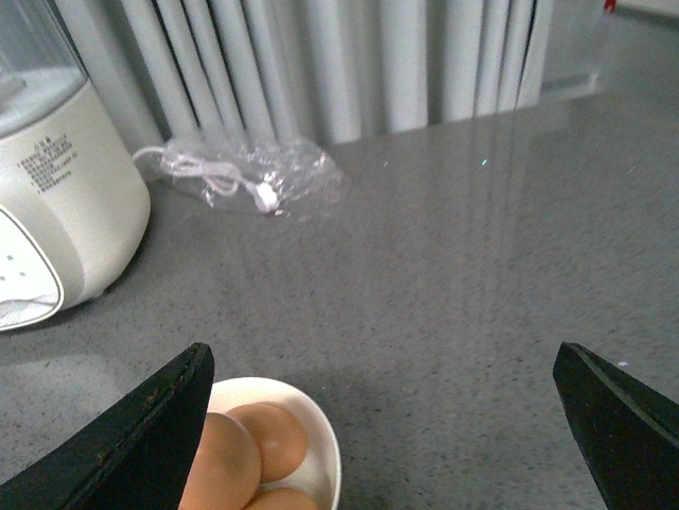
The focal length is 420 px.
How far left/right, up/down and in/out from the fingertips is the bowl near (x=324, y=452) (inches)? Round it. Digits only. Positive means right and down and forward.
-1, 5, 3
